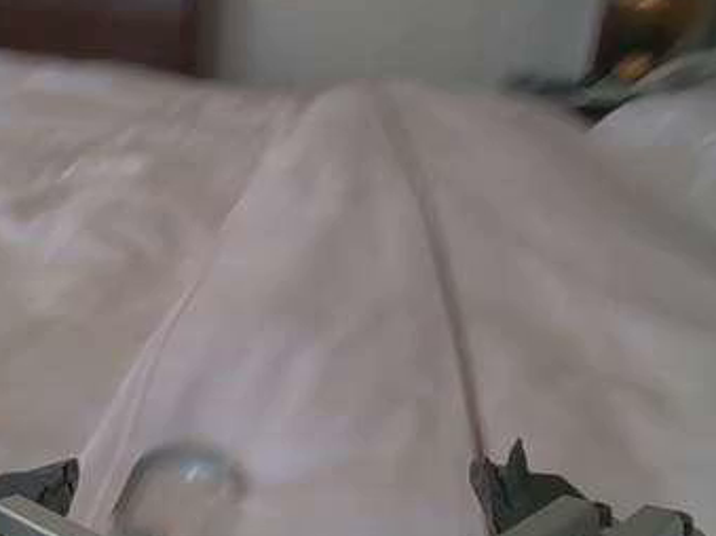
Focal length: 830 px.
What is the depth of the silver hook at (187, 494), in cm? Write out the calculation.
Real span ≈ 5.6 cm
Opposite edges: (127, 480), (236, 507)
Span in the image = √((236 − 127)² + (507 − 480)²) = 112 px
Distance = focal length × real span / span in the image = 830 × 5.6 / 112 = 41.5 cm
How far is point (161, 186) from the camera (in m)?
0.894
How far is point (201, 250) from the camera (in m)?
0.750
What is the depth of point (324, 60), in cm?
354.6
